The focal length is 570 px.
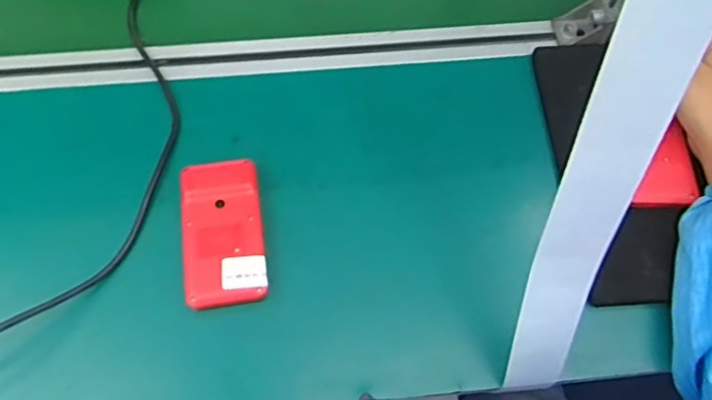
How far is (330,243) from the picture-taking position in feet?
1.547

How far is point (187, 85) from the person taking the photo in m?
0.529

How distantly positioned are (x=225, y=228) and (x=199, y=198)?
3.4 centimetres

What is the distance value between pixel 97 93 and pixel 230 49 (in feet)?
0.426

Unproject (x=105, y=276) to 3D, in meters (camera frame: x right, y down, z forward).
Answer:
(-0.204, 0.062, 0.463)

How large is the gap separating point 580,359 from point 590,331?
24mm

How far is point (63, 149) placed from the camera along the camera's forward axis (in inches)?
20.26

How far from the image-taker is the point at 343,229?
18.86 inches

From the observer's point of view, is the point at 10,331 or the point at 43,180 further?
the point at 43,180

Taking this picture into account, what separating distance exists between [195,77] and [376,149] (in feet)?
0.599

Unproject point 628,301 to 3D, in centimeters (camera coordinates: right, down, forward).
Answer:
(21.7, 8.1, 45.5)

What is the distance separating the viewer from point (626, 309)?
1.488 ft

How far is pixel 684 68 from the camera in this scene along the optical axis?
0.247m

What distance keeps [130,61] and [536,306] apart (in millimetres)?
418

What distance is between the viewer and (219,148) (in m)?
0.506

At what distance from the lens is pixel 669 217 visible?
473mm

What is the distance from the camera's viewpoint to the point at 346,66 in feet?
1.828

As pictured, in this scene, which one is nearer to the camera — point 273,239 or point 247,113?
point 273,239

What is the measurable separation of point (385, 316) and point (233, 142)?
20.3 cm

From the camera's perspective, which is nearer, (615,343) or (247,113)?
(615,343)

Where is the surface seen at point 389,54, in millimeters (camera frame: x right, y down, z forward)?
(33, -143, 561)
